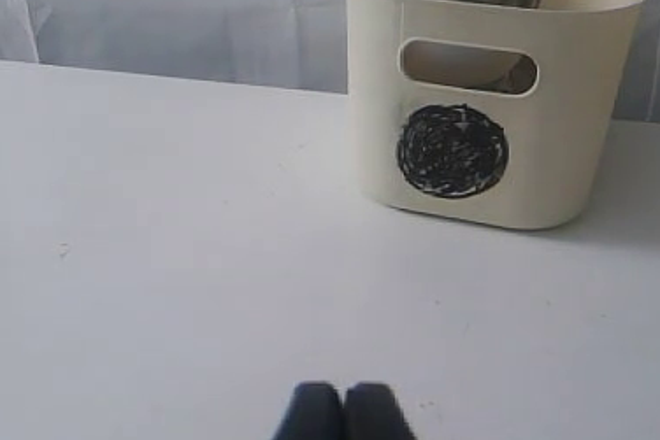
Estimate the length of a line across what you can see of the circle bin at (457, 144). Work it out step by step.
Actual size ≈ 17.9 cm
Opposite edges: (348, 61), (617, 81)
Apparent size = √((617 − 348)² + (81 − 61)²) = 270 px
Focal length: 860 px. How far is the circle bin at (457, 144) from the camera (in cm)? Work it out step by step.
Distance from the camera = focal length × actual size ÷ apparent size = 860 × 17.9 ÷ 270 = 57.0 cm
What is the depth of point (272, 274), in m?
0.536
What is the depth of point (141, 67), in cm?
91.4
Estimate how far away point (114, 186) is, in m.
0.640
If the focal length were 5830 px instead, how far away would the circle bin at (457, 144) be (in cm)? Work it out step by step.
Distance from the camera = focal length × actual size ÷ apparent size = 5830 × 17.9 ÷ 270 = 386.5 cm
